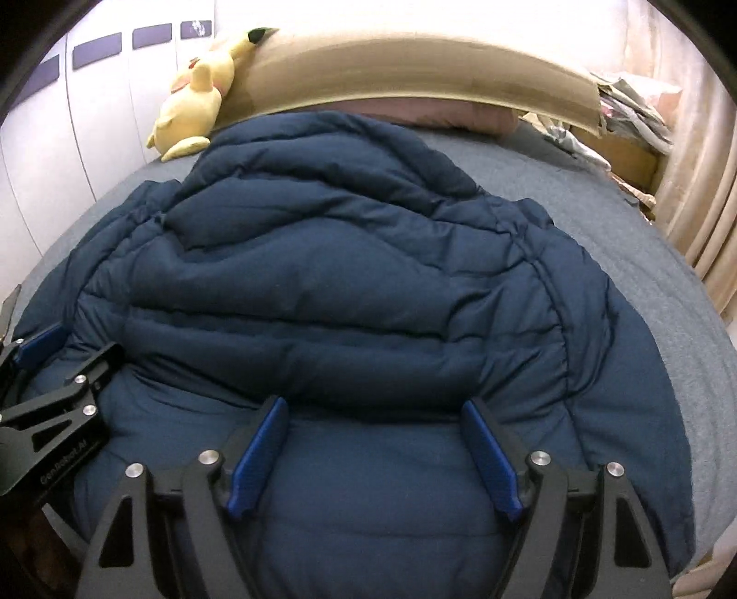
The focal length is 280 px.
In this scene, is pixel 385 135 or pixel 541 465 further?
pixel 385 135

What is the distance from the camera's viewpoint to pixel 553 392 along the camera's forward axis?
115mm

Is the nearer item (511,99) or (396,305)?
(396,305)

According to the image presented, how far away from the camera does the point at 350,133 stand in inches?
6.63

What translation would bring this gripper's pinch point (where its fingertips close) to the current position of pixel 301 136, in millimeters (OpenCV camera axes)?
(-46, -166, 34)

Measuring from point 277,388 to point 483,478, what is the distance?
0.314 ft

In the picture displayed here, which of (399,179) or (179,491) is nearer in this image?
(179,491)

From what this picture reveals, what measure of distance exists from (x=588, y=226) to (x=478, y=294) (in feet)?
1.115

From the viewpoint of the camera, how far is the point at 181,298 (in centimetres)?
12.3

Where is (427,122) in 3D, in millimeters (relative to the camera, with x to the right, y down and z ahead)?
(147, -482, 551)

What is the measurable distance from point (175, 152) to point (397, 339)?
2.082 ft

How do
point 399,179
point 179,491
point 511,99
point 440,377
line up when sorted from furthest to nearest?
point 511,99, point 399,179, point 440,377, point 179,491

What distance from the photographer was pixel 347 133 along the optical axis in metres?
0.168

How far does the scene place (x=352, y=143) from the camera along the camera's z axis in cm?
16.4

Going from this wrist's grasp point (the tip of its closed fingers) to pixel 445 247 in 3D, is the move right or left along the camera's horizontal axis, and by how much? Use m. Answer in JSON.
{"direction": "right", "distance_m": 0.040}

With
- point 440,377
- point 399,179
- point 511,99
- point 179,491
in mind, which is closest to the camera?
point 179,491

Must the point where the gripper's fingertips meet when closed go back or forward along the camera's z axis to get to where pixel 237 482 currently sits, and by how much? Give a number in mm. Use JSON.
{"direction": "back", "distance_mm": 62}

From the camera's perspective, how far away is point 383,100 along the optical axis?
507 mm

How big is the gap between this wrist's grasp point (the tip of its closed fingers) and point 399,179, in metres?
0.134

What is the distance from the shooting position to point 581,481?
2.25 inches

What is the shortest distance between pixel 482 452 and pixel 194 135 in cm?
70.9

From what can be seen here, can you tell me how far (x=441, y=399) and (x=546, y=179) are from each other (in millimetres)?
525

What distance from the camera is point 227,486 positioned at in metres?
0.065

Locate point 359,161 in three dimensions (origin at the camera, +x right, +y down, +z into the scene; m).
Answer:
(-0.005, -0.101, 0.158)

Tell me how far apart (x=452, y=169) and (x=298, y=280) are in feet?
0.482

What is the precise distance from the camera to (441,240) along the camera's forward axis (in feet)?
0.468

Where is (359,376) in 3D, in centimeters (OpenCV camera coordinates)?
(-0.3, 2.2, 11.6)
